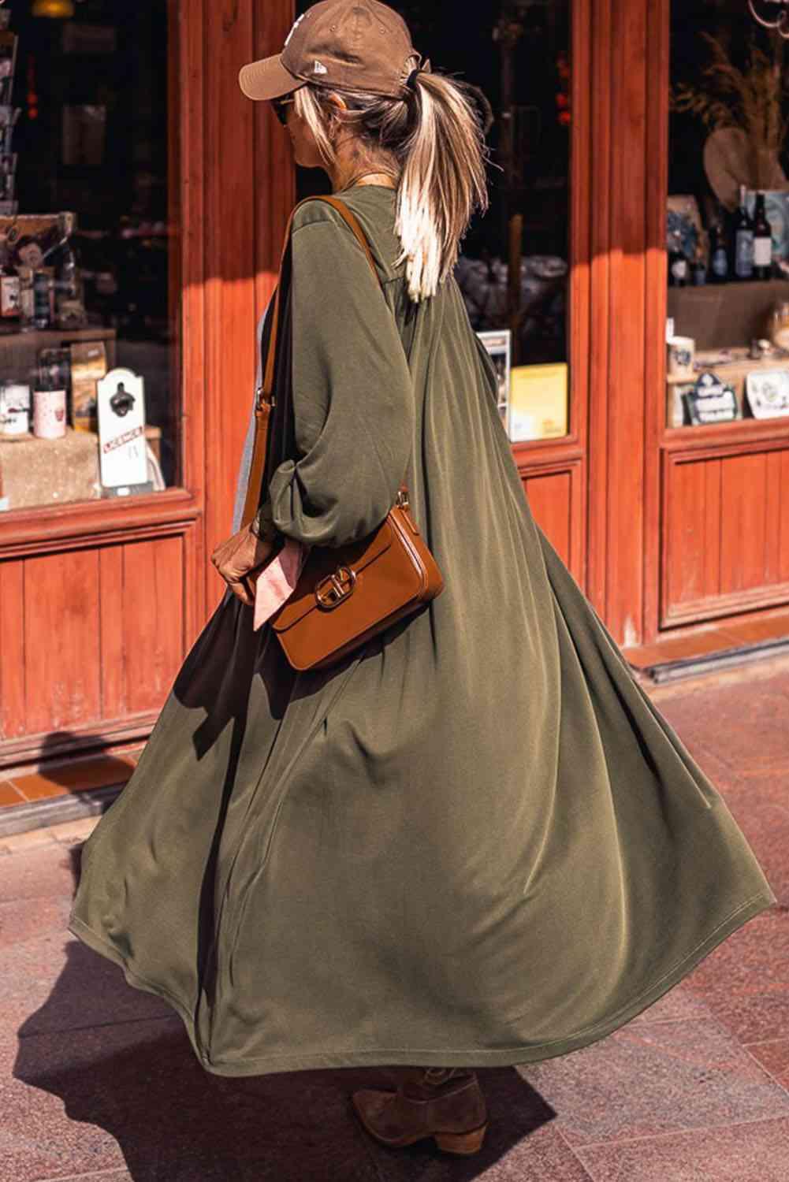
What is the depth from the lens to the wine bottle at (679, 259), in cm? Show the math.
Opposite edges: (676, 232), (676, 286)
Physical span across the view ~ 19.3 cm
Apparent span = 286 - 232 = 54 px
Focal length ~ 1900 px
Depth = focal length * physical span / apparent span = 1900 * 19.3 / 54 = 679.1 cm
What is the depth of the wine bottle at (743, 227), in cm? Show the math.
Opposite edges: (744, 186), (743, 280)
Physical span across the view ~ 34.6 cm
Apparent span = sqrt((744 - 743)**2 + (280 - 186)**2) = 94 px
Depth = focal length * physical span / apparent span = 1900 * 34.6 / 94 = 699.4 cm
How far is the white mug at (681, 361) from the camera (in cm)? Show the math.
Opposite edges: (681, 336), (681, 381)
Physical span across the view ~ 16.0 cm
Apparent span = 381 - 336 = 45 px
Depth = focal length * physical span / apparent span = 1900 * 16.0 / 45 = 675.6 cm
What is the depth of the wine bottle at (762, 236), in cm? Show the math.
Opposite edges: (762, 194), (762, 279)
Physical span across the view ~ 31.6 cm
Apparent span = 279 - 194 = 85 px
Depth = focal length * physical span / apparent span = 1900 * 31.6 / 85 = 706.4 cm
